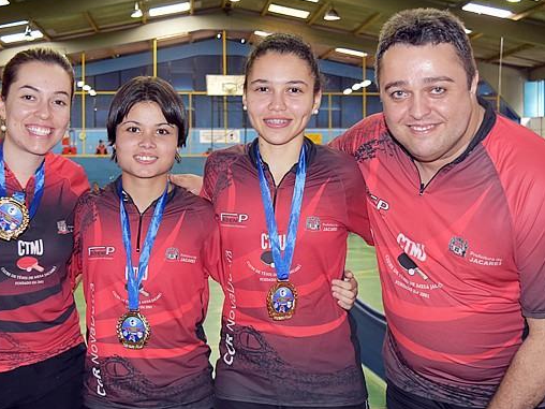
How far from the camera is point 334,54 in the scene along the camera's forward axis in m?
31.1

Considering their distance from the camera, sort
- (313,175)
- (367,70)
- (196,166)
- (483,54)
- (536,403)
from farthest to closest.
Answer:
(367,70) > (483,54) > (196,166) > (313,175) > (536,403)

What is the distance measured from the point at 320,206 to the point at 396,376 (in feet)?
2.41

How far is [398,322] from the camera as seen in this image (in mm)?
2486

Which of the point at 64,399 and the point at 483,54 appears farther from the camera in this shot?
the point at 483,54

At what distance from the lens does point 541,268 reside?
6.94 feet

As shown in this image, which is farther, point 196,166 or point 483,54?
point 483,54

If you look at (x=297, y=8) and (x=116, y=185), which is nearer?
(x=116, y=185)

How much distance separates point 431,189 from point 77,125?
2841 cm

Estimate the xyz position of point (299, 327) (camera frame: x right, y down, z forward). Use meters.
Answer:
(0.10, 0.48, 2.45)

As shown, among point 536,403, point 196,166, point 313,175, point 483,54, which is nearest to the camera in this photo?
point 536,403

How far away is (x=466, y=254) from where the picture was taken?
7.48ft

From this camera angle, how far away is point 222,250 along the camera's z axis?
2607 mm

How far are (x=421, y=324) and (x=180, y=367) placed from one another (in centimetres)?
93

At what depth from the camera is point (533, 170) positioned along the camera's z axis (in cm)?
213

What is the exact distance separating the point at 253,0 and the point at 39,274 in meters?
23.6

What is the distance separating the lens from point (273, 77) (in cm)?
254

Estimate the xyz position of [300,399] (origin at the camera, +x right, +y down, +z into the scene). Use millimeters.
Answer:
(107, 743, 2412)

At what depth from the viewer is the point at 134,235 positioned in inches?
100.0

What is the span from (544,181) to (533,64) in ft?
93.0

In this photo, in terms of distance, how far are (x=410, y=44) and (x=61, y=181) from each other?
1.54 meters

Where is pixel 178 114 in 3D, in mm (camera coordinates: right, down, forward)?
(-391, -375, 2624)

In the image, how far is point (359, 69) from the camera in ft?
106
